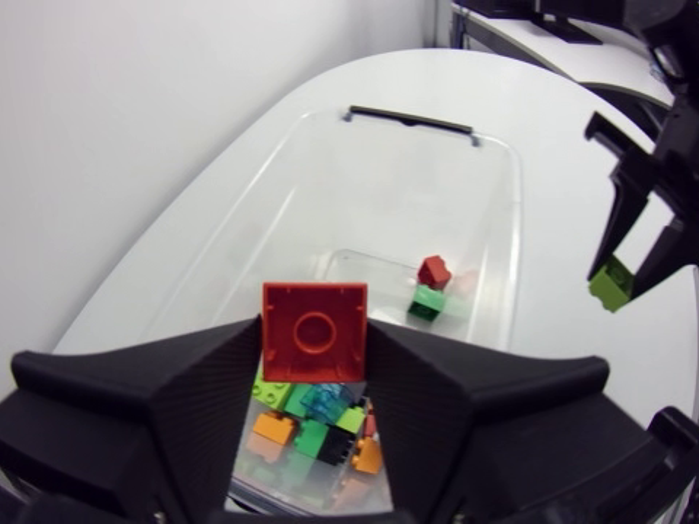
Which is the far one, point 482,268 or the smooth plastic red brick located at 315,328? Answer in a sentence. Of point 482,268 and the smooth plastic red brick located at 315,328, the camera is farther from point 482,268.
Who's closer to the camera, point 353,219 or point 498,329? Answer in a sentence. Between point 353,219 and point 498,329, the lens is nearest to point 498,329.
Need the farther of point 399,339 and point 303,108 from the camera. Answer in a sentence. For point 399,339 versus point 303,108, the deeper object is point 303,108.
